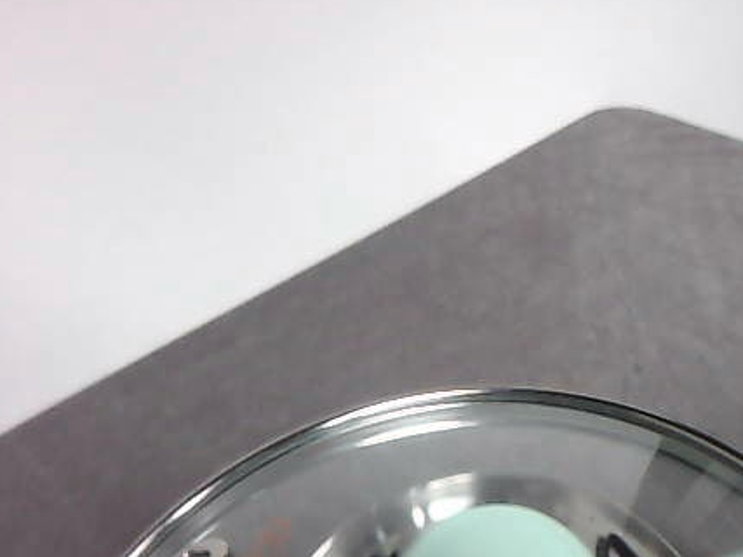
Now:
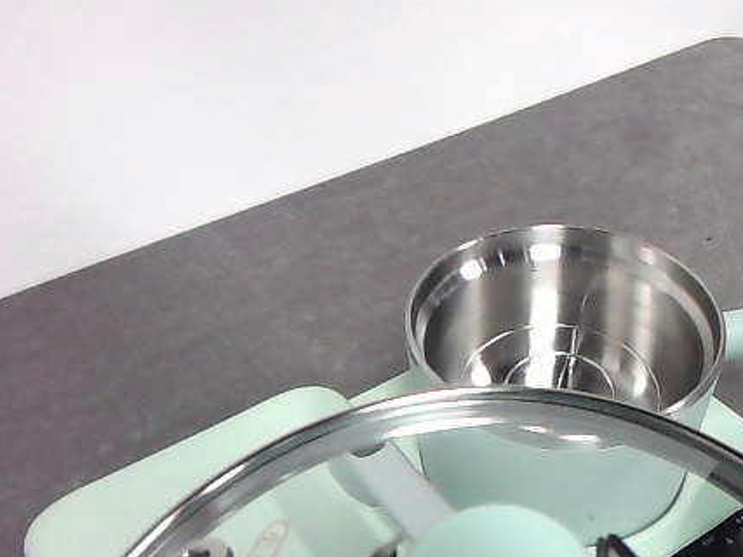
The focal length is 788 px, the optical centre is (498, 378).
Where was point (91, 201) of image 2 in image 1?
out of view
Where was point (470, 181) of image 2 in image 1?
[346, 325]
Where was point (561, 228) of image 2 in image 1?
[471, 478]
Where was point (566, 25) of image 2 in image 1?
[434, 122]
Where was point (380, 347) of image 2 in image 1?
out of view
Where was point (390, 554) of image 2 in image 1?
on the gripper
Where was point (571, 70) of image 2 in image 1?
[447, 169]
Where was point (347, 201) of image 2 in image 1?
[193, 372]
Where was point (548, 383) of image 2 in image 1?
out of view
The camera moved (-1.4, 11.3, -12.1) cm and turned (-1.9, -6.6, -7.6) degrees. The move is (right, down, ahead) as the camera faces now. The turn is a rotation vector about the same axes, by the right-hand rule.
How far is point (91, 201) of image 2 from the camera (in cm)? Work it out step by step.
In image 1: out of view, so can't triangulate
Estimated depth ~ 63.2 cm
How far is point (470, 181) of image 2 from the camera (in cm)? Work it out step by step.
In image 1: (346, 325)
Lens distortion: small
Corrected for the turn = (346, 325) rotated by (1.9, 6.6, 7.6) degrees = (448, 286)
Parallax in y = 286 - 181 = 105 px
Pixels from centre = 286 - 378 = -92 px
Depth = (focal length * move down - pixels from centre * move ahead) / parallax = (788 * 11.3 - (-92) * (-12.1)) / 105 = (8904.4 - 1113.2) / 105 = 7791.2 / 105 = 74.2 cm
